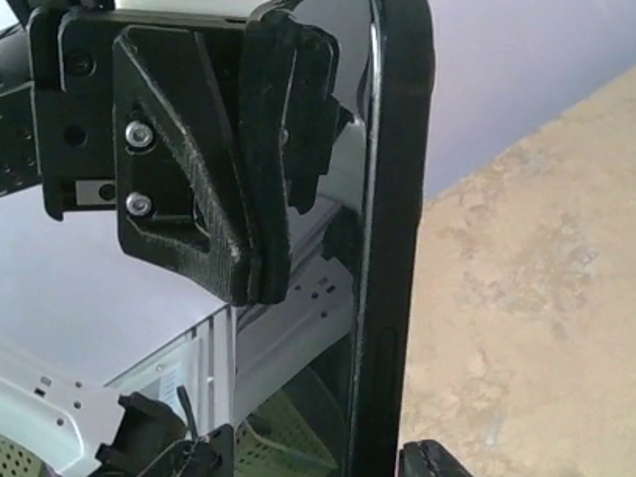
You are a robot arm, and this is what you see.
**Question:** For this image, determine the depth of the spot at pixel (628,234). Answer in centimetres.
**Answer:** I'd say 51.4 cm.

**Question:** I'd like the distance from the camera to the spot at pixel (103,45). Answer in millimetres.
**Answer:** 163 mm, roughly.

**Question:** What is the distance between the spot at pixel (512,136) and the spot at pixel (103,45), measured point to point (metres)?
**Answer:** Straight line: 0.650 m.

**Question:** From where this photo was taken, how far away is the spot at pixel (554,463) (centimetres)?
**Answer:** The depth is 41.1 cm.

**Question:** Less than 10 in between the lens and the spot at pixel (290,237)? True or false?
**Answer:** True

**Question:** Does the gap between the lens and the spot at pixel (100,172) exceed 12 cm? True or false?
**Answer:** True

